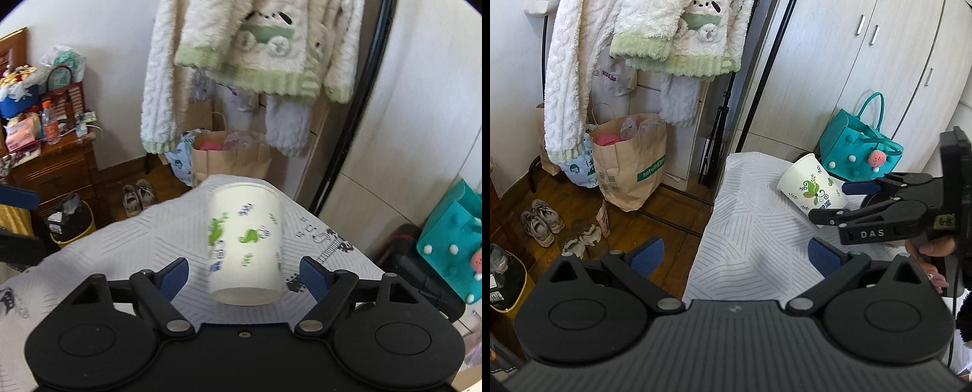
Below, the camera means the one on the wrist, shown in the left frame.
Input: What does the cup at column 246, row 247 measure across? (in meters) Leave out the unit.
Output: 0.056
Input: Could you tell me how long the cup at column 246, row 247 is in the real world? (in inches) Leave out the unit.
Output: 3.8
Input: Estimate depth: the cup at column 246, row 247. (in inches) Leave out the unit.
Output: 5.9
